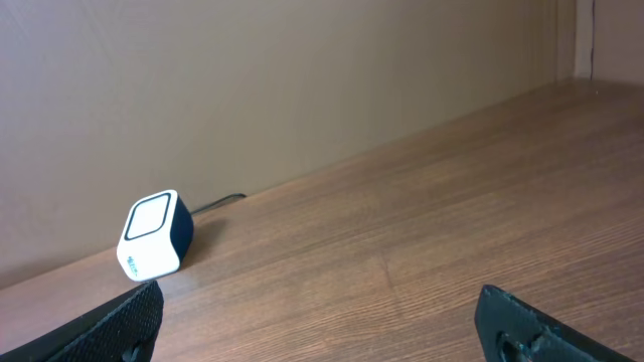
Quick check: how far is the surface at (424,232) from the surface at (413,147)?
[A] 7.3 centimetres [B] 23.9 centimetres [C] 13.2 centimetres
[B] 23.9 centimetres
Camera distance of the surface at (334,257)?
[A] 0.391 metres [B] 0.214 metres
[A] 0.391 metres
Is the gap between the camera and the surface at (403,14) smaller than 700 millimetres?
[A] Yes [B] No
[A] Yes
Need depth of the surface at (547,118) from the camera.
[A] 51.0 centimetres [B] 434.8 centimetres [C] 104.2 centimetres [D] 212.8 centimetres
[A] 51.0 centimetres
